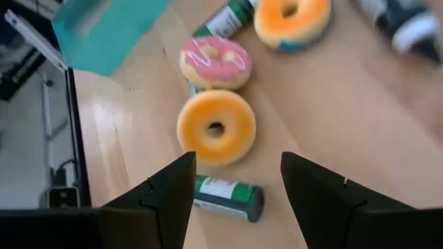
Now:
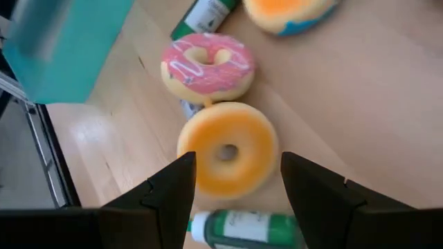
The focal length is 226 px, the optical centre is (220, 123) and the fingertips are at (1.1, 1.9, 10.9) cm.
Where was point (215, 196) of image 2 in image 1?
[201, 160]
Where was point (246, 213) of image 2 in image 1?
[221, 178]
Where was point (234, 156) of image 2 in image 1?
[221, 133]
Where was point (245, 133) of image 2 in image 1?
[231, 115]
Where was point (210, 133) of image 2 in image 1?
[205, 110]
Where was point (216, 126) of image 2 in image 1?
[210, 105]
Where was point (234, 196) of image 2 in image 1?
[216, 163]
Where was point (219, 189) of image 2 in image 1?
[205, 155]
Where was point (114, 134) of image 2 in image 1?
[128, 108]
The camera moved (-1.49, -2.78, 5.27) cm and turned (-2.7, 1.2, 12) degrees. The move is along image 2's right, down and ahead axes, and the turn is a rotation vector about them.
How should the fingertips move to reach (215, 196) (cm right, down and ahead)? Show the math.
Match in image 1: (201, 160)
Lens distortion: small
With the camera's turn undone = (201, 160) rotated by (2.7, -1.2, -12) degrees = (203, 153)
Disparity in y = 153 - 196 = -43 px
Pixels from centre = 153 - 123 = 30 px
Depth = (focal length · move down - pixels from centre · move ahead) / disparity = (226 · (-2.78) - 30 · 5.27) / (-43) = (-628.28 - 158.1) / (-43) = -786.38 / (-43) = 18.3 cm
Right of the camera = (x - centre x) · depth / focal length = (215 - 220) · 18.3 / 226 = -0.4 cm
Down from the camera = (y - centre y) · depth / focal length = (196 - 123) · 18.3 / 226 = 5.9 cm
Offset = (right, down, depth) - fingertips = (-0.4, 5.9, 18.3) - (1.1, 1.9, 10.9) = (-1.5, 4.0, 7.4) cm
Would closing now pinch that exact spot? no
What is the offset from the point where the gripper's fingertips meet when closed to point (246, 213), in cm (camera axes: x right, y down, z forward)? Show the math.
Match in image 1: (221, 178)
Lens distortion: small
With the camera's turn undone = (221, 178) rotated by (2.7, -1.2, -12) degrees = (227, 166)
Disparity in y = 166 - 213 = -47 px
Pixels from centre = 166 - 123 = 43 px
Depth = (focal length · move down - pixels from centre · move ahead) / disparity = (226 · (-2.78) - 43 · 5.27) / (-47) = (-628.28 - 226.61) / (-47) = -854.89 / (-47) = 18.2 cm
Right of the camera = (x - centre x) · depth / focal length = (246 - 220) · 18.2 / 226 = 2.1 cm
Down from the camera = (y - centre y) · depth / focal length = (213 - 123) · 18.2 / 226 = 7.2 cm
Offset = (right, down, depth) - fingertips = (2.1, 7.2, 18.2) - (1.1, 1.9, 10.9) = (1.0, 5.3, 7.3) cm
Would closing now pinch that exact spot? no
